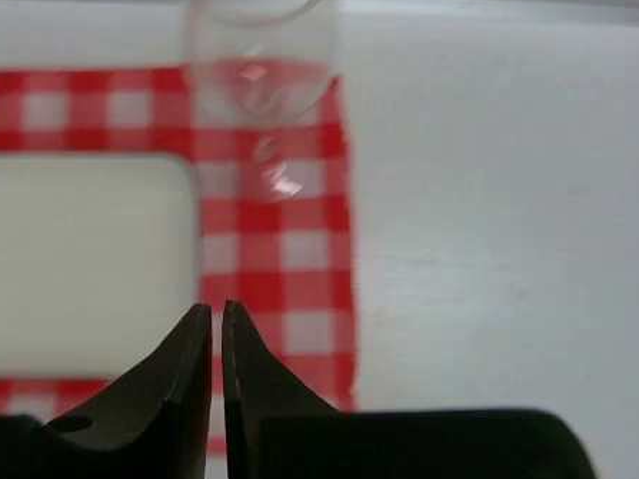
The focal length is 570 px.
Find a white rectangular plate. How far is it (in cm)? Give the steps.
Position in the image: (12, 265)
Opposite edges: (13, 155), (13, 375)
Apparent span = 375 - 155 = 220 px
True span ~ 16.1 cm
Distance = focal length * true span / apparent span = 570 * 16.1 / 220 = 41.7 cm
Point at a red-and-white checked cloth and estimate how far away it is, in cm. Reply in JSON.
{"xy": [279, 258], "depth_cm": 39.6}
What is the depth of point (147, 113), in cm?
43.1
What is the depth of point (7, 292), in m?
0.398
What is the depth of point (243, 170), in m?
0.415
